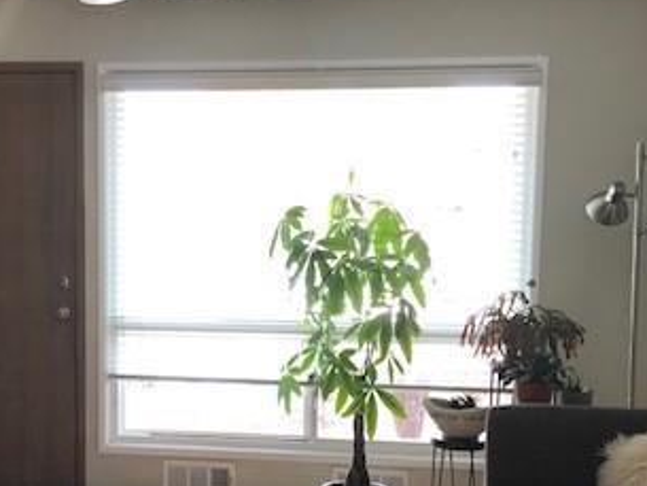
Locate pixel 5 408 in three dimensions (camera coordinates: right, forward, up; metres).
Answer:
(-1.53, 5.20, -0.79)

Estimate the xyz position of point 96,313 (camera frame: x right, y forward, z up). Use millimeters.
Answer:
(-1072, 5164, -329)

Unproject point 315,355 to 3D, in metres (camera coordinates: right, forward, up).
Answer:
(-0.04, 4.64, -0.47)

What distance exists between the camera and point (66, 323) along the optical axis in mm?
5170

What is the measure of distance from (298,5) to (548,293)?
1700 millimetres

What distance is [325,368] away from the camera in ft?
15.1

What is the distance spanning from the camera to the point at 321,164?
5.10 metres

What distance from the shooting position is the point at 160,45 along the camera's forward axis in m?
5.11

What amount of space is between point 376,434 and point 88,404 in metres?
1.37

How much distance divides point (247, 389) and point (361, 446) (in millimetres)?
810

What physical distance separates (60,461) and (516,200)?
2451mm

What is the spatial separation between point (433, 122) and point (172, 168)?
1205 mm

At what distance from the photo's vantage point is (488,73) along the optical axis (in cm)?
505

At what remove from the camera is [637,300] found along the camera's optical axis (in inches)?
184

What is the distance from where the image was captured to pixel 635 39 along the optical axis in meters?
4.97

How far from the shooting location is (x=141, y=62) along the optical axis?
5118 mm

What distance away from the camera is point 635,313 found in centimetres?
443

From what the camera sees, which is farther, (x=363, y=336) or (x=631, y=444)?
(x=363, y=336)

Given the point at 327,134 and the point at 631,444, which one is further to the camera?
the point at 327,134

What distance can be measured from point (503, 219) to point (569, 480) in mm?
1619
